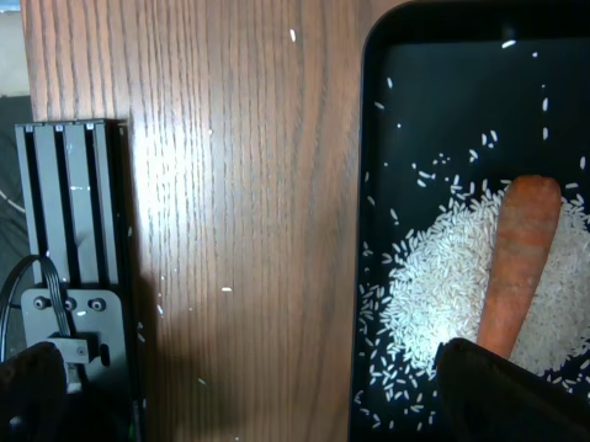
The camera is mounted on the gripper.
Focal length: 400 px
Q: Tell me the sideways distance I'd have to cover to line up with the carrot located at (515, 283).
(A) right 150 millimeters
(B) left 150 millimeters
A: A
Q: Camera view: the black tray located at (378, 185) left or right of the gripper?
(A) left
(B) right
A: B
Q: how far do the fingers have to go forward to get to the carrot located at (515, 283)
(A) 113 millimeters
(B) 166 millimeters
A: A
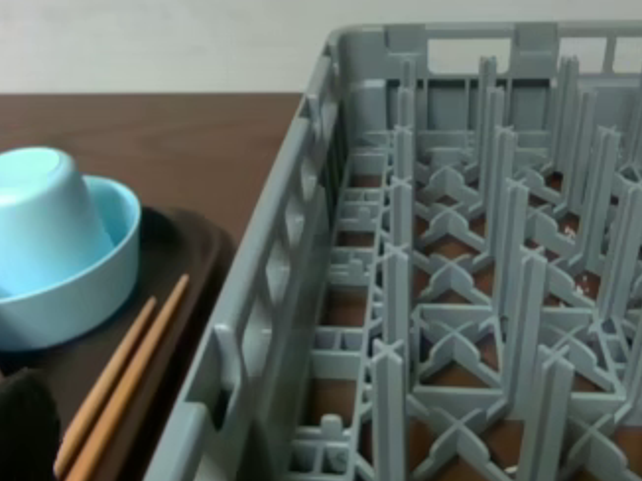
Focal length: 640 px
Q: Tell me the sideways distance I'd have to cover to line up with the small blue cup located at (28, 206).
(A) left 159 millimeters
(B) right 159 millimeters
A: A
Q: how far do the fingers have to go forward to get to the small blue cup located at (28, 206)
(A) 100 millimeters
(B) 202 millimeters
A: B
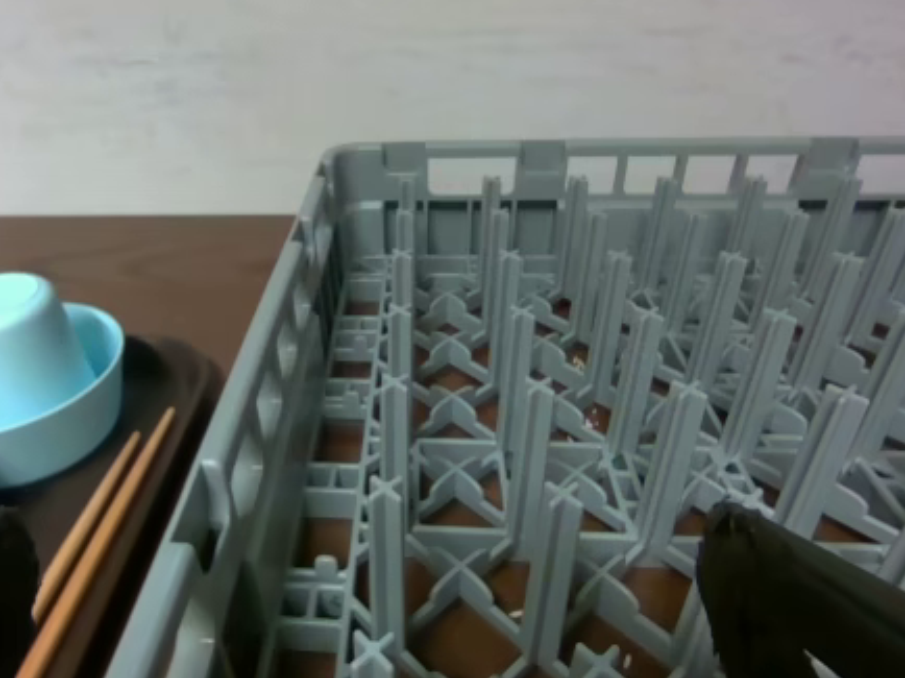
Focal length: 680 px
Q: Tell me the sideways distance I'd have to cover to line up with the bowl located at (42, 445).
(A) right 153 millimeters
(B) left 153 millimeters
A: B
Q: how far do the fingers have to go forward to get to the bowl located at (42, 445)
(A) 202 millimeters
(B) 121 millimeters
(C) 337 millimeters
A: A
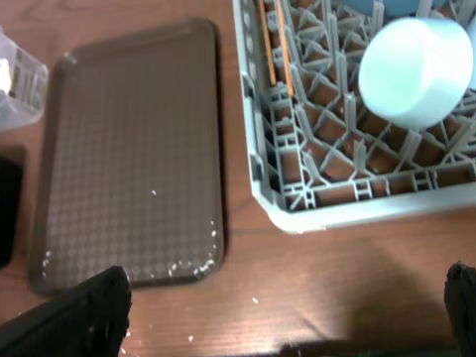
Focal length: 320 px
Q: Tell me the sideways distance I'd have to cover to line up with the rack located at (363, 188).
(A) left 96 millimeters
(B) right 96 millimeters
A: B
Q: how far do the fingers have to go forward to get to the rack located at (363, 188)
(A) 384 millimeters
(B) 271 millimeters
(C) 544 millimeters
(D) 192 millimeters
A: B
